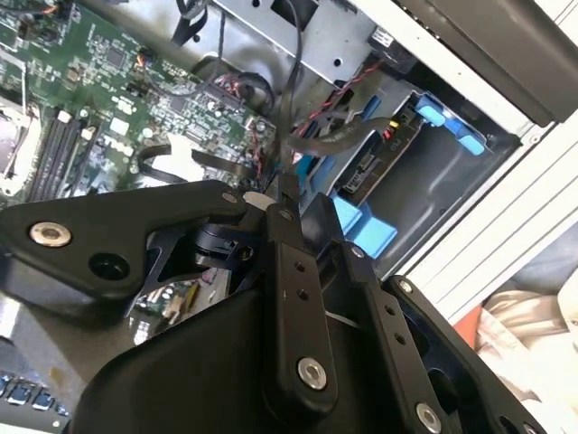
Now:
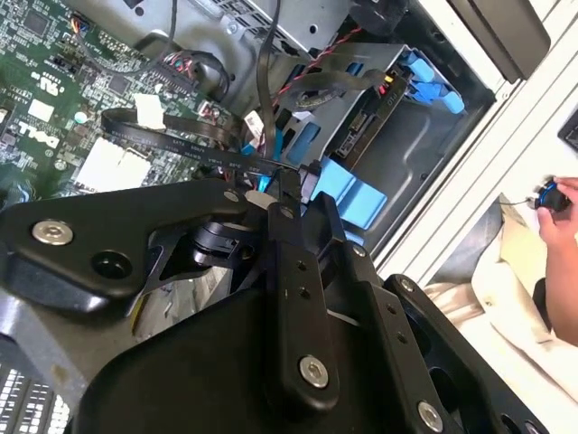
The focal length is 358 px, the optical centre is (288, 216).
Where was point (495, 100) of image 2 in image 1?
[521, 144]
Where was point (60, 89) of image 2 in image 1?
[133, 109]
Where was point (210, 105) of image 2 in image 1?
[256, 120]
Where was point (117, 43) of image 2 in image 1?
[177, 69]
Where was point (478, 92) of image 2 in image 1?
[502, 135]
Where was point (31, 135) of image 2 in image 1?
[112, 145]
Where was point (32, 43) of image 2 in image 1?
[112, 74]
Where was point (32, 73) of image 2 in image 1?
[113, 97]
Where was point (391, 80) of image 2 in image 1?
[396, 125]
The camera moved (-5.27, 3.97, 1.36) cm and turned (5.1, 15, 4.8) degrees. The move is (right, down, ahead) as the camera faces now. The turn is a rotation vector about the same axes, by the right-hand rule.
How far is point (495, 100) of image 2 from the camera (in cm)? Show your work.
Match in image 1: (521, 144)
Lens distortion: small
With the camera's turn undone = (521, 144) rotated by (-5.1, -15, -4.8) degrees = (398, 170)
Parallax in x = 398 - 495 = -97 px
Pixels from centre = 398 - 288 = 110 px
Depth = (focal length * move right - pixels from centre * move ahead) / parallax = (358 * (-5.27) - 110 * 1.36) / (-97) = (-1886.66 - 149.6) / (-97) = -2036.26 / (-97) = 21.0 cm
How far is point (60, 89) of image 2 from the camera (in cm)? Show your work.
Match in image 1: (133, 109)
Lens distortion: small
With the camera's turn undone = (133, 109) rotated by (-5.1, -15, -4.8) degrees = (1, 147)
Parallax in x = 1 - 60 = -59 px
Pixels from centre = 1 - 288 = -287 px
Depth = (focal length * move right - pixels from centre * move ahead) / parallax = (358 * (-5.27) - (-287) * 1.36) / (-59) = (-1886.66 - (-390.32)) / (-59) = -1496.34 / (-59) = 25.4 cm
